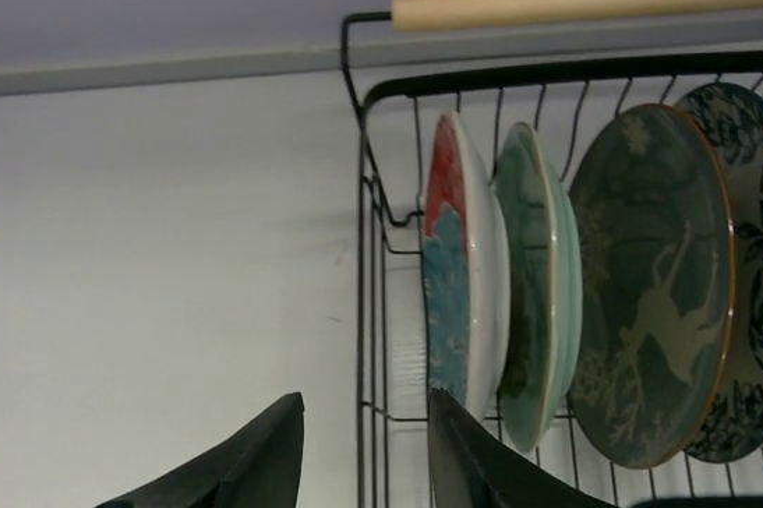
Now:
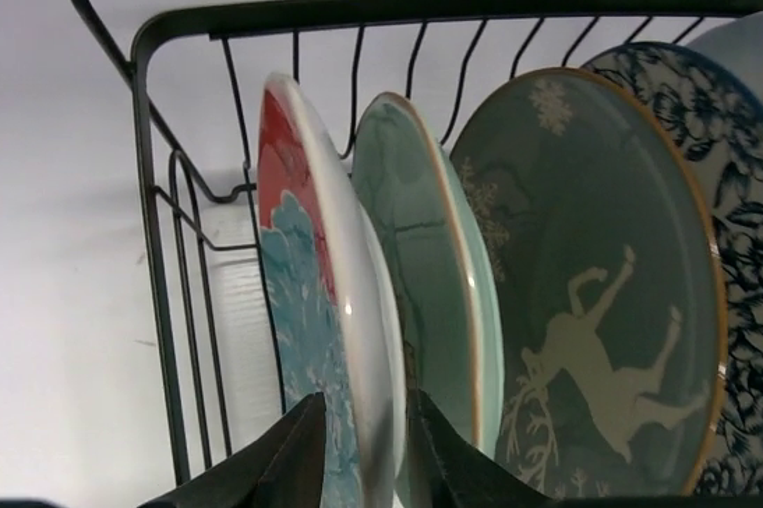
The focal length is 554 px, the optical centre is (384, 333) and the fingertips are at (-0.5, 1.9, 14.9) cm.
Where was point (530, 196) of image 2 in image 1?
[625, 205]
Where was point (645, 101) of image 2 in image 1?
[711, 128]
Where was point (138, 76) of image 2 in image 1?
[364, 117]
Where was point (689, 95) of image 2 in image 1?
[737, 116]
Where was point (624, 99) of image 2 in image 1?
[685, 122]
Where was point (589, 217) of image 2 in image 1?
[662, 207]
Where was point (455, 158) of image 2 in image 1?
[574, 190]
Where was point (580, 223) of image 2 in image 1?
[658, 214]
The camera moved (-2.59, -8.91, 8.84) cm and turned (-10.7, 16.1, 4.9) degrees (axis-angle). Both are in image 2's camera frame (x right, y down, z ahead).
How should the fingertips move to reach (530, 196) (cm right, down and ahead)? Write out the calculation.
Match in image 1: (625, 205)
Lens distortion: small
With the camera's turn undone = (625, 205) rotated by (10.7, -16.1, -4.9) degrees = (449, 90)
Parallax in y = 90 - 196 = -106 px
Pixels from centre = 90 - 333 = -243 px
Depth = (focal length * move down - pixels from centre * move ahead) / parallax = (554 * (-8.91) - (-243) * 8.84) / (-106) = (-4936.14 - (-2148.12)) / (-106) = -2788.02 / (-106) = 26.3 cm
Right of the camera = (x - centre x) * depth / focal length = (530 - 384) * 26.3 / 554 = 6.9 cm
Down from the camera = (y - centre y) * depth / focal length = (196 - 333) * 26.3 / 554 = -6.5 cm
From the fingertips = (right, down, depth) - fingertips = (6.9, -6.5, 26.3) - (-0.5, 1.9, 14.9) = (7.4, -8.4, 11.4) cm
Is that point where the fingertips would close? no
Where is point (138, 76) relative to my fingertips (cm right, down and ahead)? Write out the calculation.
Match in image 1: (364, 117)
Lens distortion: small
With the camera's turn undone = (364, 117) rotated by (10.7, -16.1, -4.9) degrees = (164, -21)
Parallax in y = -21 - 76 = -97 px
Pixels from centre = -21 - 333 = -354 px
Depth = (focal length * move down - pixels from centre * move ahead) / parallax = (554 * (-8.91) - (-354) * 8.84) / (-97) = (-4936.14 - (-3129.36)) / (-97) = -1806.78 / (-97) = 18.6 cm
Right of the camera ~ -8.4 cm
Down from the camera ~ -8.8 cm
From the fingertips = (right, down, depth) - fingertips = (-8.4, -8.8, 18.6) - (-0.5, 1.9, 14.9) = (-7.9, -10.7, 3.7) cm
Is that point where the fingertips would close? no
